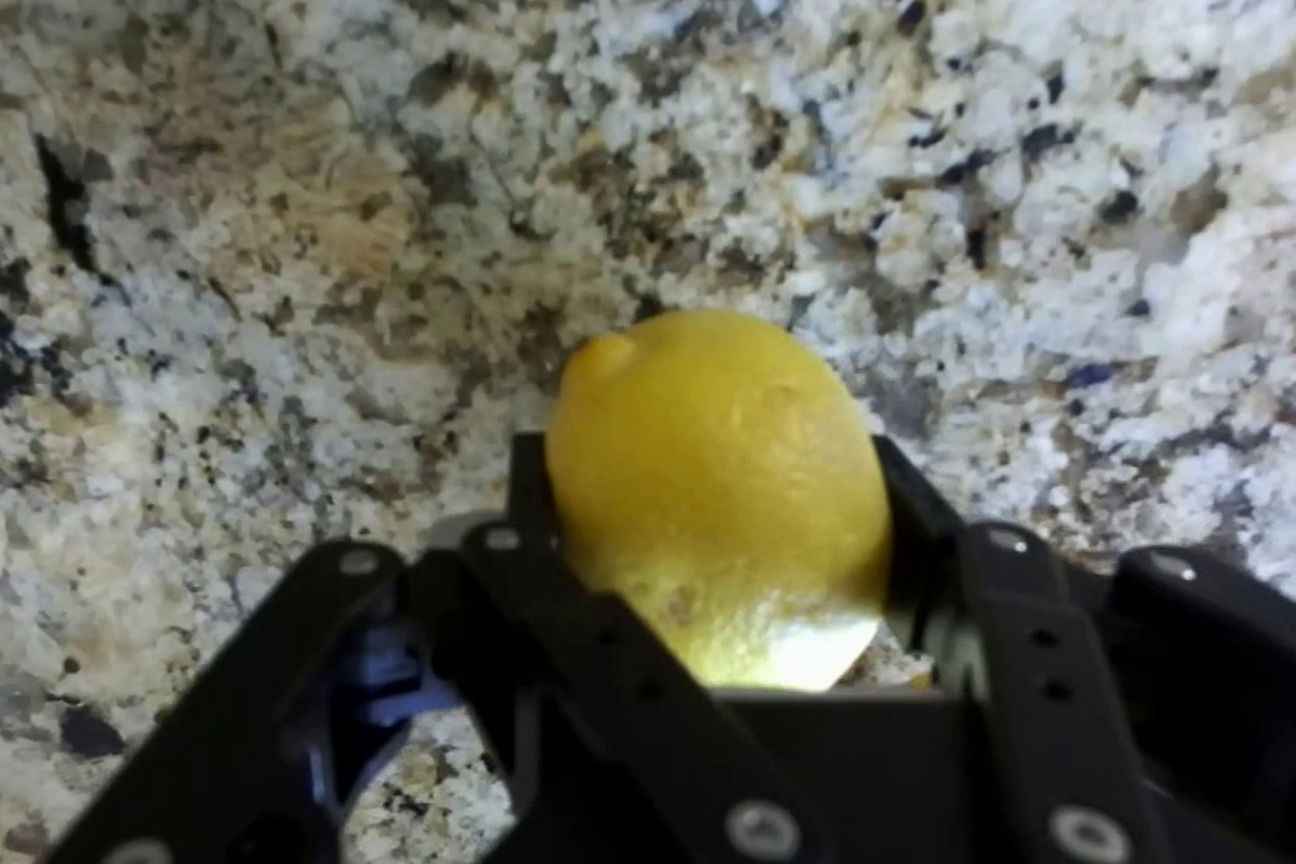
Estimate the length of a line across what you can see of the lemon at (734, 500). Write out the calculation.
Physical span: about 5.0 cm
Edges: (555, 500), (886, 500)
Apparent span = 886 - 555 = 331 px
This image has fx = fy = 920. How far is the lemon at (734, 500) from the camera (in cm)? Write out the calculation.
Distance = focal length * physical span / apparent span = 920 * 5.0 / 331 = 13.9 cm
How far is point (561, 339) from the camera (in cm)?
18.8
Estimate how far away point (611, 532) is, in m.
0.136
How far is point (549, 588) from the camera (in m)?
0.110
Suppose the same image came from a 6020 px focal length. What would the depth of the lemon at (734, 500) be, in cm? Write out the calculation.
Distance = focal length * physical span / apparent span = 6020 * 5.0 / 331 = 90.9 cm
